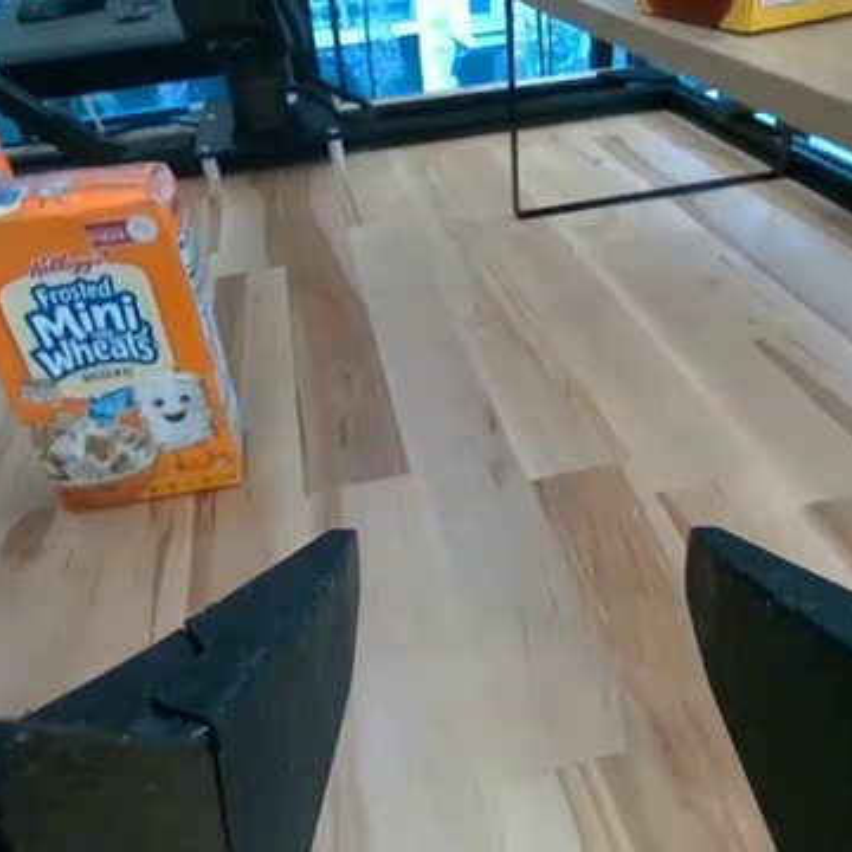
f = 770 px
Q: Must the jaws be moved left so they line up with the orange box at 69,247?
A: Yes.
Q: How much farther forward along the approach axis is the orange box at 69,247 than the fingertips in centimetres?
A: 16.2 centimeters.
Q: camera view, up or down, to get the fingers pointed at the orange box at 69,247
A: Up.
